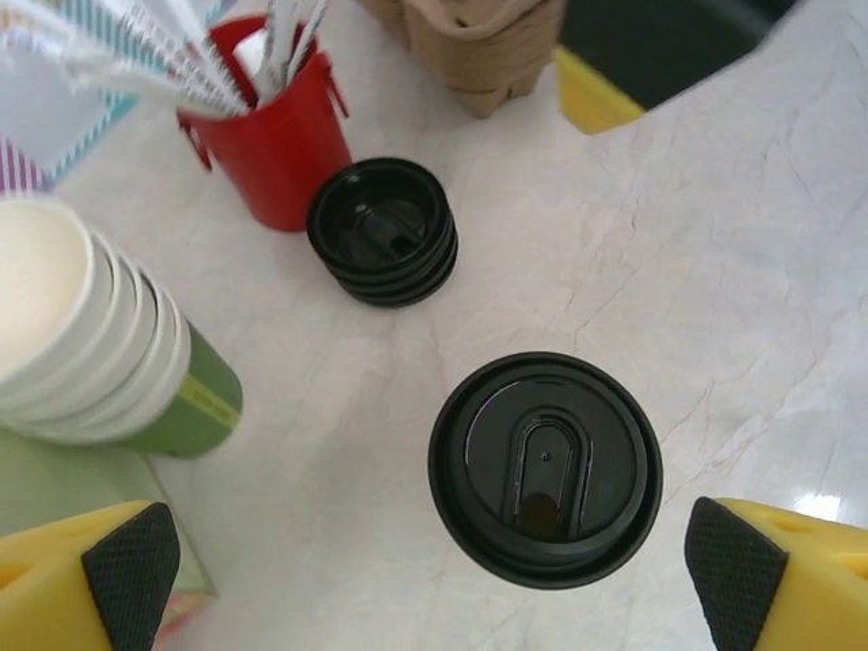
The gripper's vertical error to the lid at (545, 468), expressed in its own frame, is 0.062 m down.
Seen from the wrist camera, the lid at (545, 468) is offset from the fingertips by 0.044 m to the right.
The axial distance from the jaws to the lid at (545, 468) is 0.087 m.
